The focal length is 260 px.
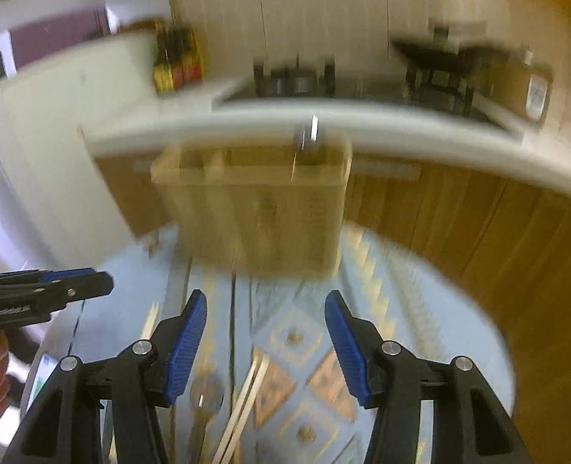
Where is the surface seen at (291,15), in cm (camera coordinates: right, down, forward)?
(3.6, -77.3, 70.1)

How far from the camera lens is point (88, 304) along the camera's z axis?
294 mm

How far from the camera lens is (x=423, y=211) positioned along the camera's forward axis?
0.511 metres

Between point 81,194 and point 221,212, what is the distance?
544mm

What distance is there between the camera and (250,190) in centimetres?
22.1

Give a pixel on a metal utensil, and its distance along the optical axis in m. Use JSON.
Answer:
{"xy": [307, 136], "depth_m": 0.251}

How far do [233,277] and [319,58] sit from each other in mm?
871

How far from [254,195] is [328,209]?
0.213 ft

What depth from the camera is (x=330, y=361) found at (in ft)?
0.777

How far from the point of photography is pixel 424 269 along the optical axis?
1.004 feet

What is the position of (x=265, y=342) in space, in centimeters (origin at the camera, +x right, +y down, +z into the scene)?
(-2.0, 11.5, 25.6)

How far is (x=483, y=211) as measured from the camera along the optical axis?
0.475 meters

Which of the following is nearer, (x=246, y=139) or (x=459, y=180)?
(x=246, y=139)

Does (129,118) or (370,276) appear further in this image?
(129,118)

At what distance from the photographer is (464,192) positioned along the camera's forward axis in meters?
0.455

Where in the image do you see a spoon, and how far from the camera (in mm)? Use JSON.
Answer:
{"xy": [205, 396], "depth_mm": 214}

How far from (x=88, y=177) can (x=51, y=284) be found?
58.1 cm

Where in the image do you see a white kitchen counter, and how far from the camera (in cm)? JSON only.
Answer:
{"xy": [354, 128], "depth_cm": 40.6}

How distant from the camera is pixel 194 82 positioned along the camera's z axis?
797 mm

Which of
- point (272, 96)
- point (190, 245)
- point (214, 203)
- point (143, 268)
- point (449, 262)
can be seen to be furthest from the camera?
point (449, 262)
